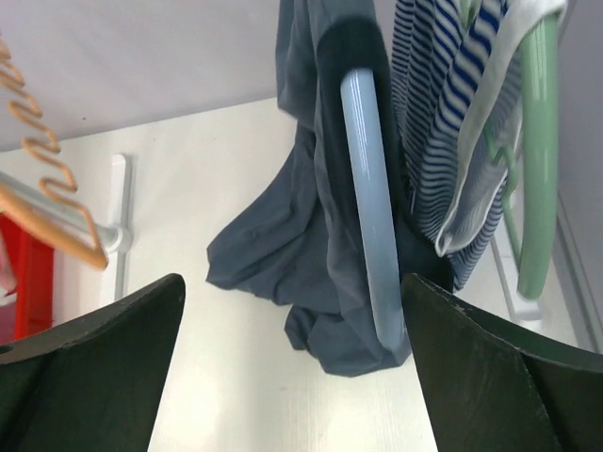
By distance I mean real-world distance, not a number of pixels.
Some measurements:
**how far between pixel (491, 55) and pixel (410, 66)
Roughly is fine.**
approx. 218 mm

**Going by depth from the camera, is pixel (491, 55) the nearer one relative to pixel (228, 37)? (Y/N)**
Y

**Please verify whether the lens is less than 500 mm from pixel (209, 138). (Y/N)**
N

